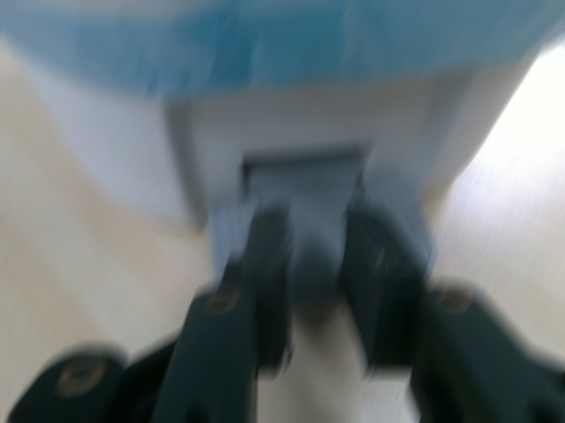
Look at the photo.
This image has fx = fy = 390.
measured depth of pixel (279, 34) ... 6.8cm
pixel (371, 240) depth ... 7.9cm
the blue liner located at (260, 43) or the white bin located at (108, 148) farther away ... the white bin
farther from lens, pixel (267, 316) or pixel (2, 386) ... pixel (2, 386)
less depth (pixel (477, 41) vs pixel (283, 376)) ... pixel (477, 41)
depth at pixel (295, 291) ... 9.5cm
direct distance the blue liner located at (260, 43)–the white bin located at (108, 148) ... 5.7cm
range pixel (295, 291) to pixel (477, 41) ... 6.6cm
